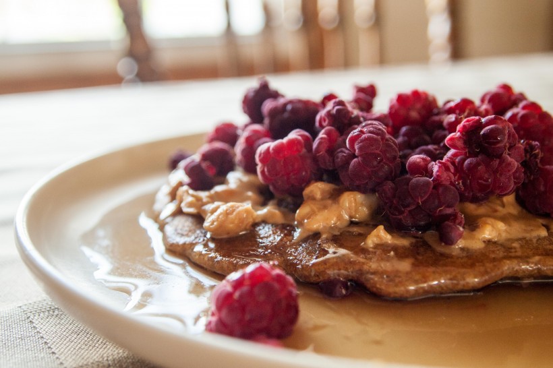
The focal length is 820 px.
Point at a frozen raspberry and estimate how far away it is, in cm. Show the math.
Position in the image: (254, 304)
Opposite edges: (210, 313), (297, 295)
Size in pixels = sqrt((297 - 210)**2 + (313 - 295)**2) = 89 px
Real size ~ 1.9 cm
Distance = focal length * real size / size in pixels = 820 * 1.9 / 89 = 17.5 cm
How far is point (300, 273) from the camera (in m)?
0.21
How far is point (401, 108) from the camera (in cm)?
24.1
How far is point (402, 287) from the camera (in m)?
0.20
